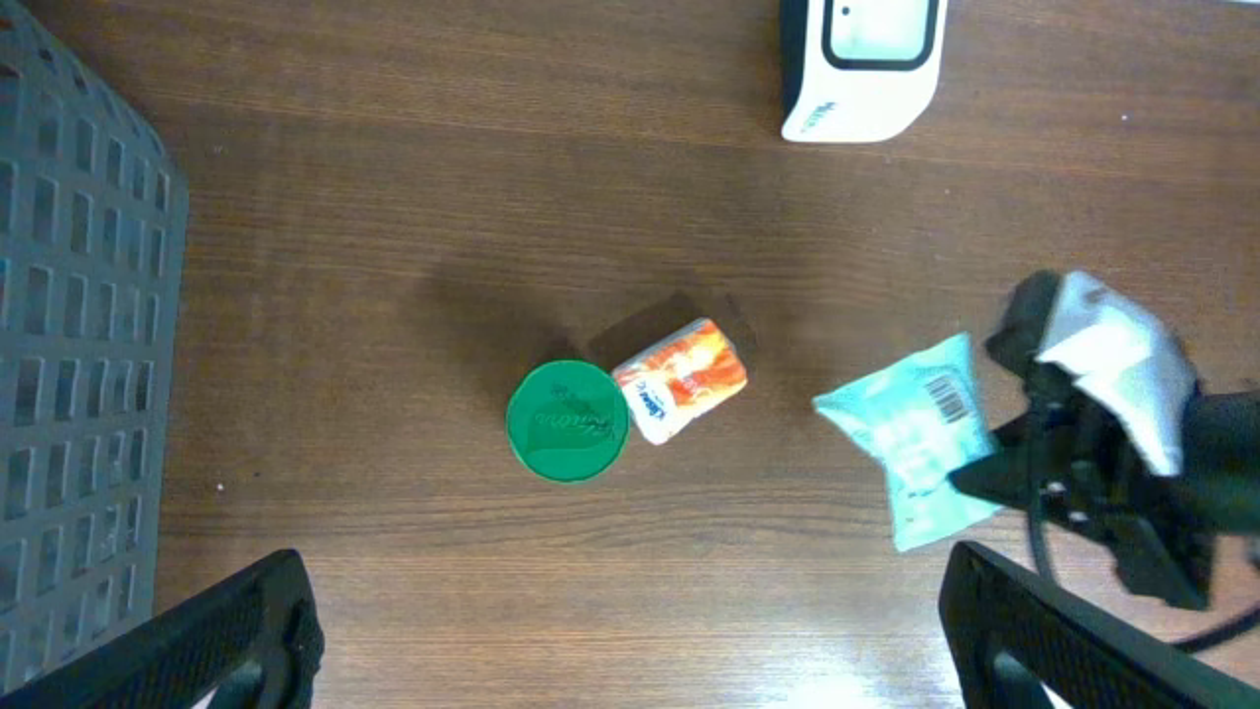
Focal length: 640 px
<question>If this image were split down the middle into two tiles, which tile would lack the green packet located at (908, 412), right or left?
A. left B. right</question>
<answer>A</answer>
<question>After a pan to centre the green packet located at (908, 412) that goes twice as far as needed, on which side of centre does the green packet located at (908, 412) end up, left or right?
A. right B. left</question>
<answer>B</answer>
